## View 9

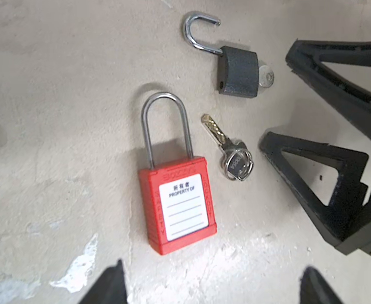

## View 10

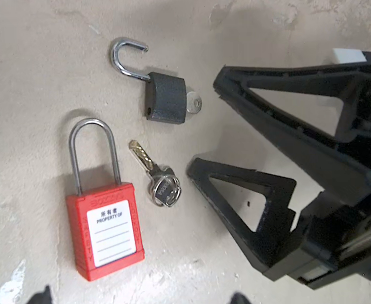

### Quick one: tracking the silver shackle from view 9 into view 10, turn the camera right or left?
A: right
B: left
B

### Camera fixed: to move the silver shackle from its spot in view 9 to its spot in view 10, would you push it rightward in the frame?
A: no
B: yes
A

